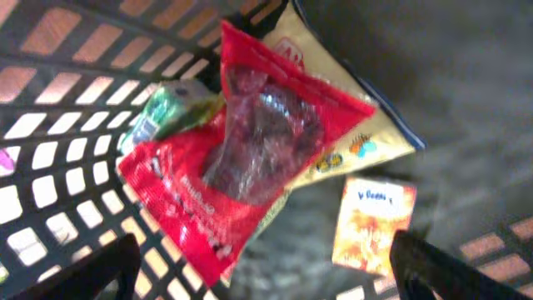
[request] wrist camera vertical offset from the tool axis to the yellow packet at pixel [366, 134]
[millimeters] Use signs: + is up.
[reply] 5
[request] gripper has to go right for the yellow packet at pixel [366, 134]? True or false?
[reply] True.
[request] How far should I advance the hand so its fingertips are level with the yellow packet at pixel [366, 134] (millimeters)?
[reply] 90
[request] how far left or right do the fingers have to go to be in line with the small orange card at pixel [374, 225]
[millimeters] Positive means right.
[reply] 82
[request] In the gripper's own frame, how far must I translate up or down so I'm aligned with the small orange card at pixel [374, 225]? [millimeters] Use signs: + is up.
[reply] -70
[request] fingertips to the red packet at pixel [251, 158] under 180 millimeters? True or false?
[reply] True.
